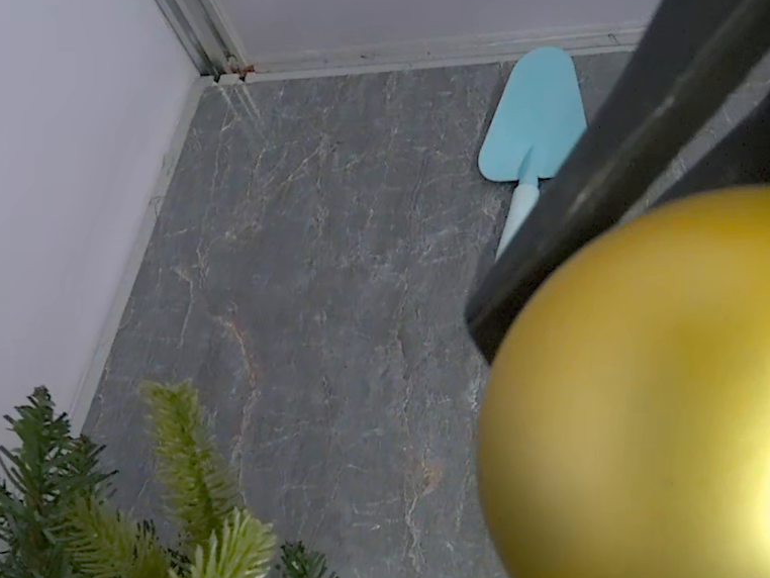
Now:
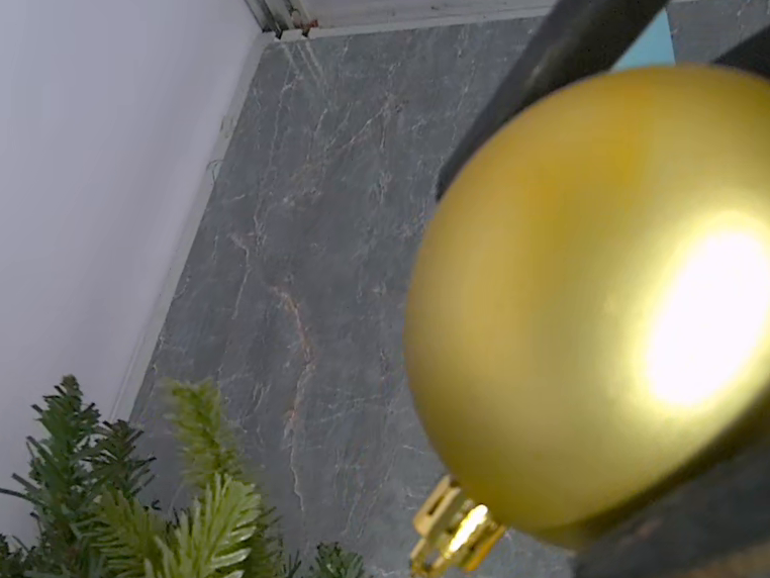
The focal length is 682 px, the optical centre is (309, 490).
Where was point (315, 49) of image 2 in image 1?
[252, 92]
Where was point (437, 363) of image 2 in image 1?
moved
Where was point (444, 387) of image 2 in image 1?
moved
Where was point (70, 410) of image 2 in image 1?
[42, 420]
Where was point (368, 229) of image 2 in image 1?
[308, 261]
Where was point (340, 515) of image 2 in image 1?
[288, 533]
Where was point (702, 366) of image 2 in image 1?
moved
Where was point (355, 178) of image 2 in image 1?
[294, 213]
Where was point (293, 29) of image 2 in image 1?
[230, 74]
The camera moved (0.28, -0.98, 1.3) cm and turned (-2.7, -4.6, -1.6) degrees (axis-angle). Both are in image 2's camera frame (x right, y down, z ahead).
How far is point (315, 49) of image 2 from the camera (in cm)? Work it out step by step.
In image 1: (252, 92)
Lens distortion: small, but non-square pixels can throw off triangulation
Depth by eye: about 58.5 cm
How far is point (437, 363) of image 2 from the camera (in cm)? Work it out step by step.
In image 1: it moved, so can't triangulate
Depth by eye: about 8.5 cm
